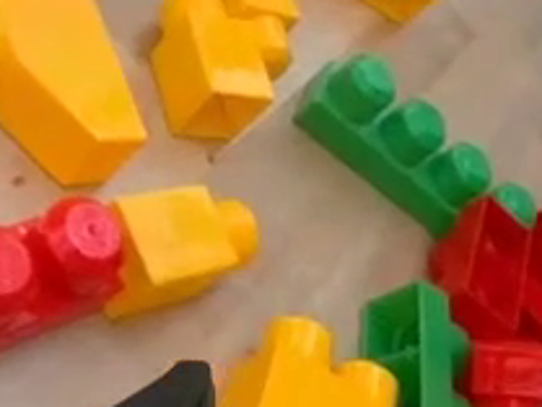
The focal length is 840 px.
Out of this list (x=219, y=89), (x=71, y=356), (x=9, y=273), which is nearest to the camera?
(x=9, y=273)

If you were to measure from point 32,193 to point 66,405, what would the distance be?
75mm

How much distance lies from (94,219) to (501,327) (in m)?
0.19

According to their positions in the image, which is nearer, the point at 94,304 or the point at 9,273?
the point at 9,273

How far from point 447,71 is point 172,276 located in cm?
28.3

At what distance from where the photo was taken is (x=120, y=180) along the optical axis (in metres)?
0.32

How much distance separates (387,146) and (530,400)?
0.13 meters

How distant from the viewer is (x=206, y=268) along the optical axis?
285mm

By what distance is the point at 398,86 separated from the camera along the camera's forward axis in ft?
1.51

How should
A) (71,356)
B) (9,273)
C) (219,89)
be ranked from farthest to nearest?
(219,89) → (71,356) → (9,273)

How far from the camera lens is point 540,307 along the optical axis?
0.40m

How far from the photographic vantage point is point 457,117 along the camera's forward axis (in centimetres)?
48.3

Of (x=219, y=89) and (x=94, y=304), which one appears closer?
(x=94, y=304)

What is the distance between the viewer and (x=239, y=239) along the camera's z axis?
305mm

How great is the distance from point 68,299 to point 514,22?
0.43 m

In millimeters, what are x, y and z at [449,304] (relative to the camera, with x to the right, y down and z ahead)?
(77, 44, 357)

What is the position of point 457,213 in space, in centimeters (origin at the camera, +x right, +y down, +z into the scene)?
(9.0, 0.5, 40.3)

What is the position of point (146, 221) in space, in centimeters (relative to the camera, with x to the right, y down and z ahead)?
(-4.1, 0.6, 27.9)

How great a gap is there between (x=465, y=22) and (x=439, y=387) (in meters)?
0.30

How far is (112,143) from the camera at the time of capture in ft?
0.94

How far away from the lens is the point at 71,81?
28.8cm

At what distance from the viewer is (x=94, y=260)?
251 millimetres
